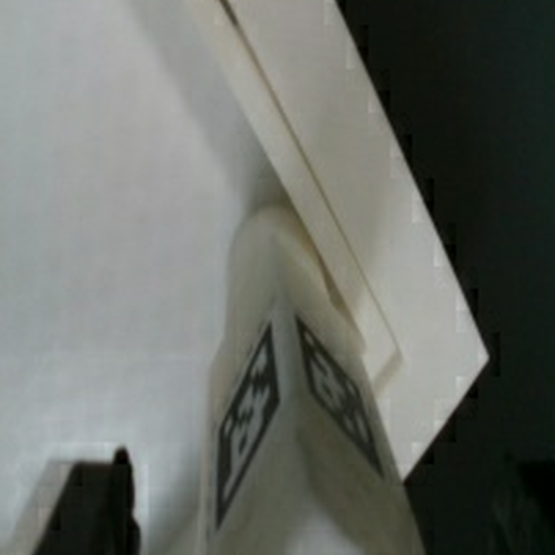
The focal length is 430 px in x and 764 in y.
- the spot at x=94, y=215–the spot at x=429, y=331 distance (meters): 0.11
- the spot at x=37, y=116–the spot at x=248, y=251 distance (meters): 0.07
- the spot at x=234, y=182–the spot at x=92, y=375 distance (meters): 0.06
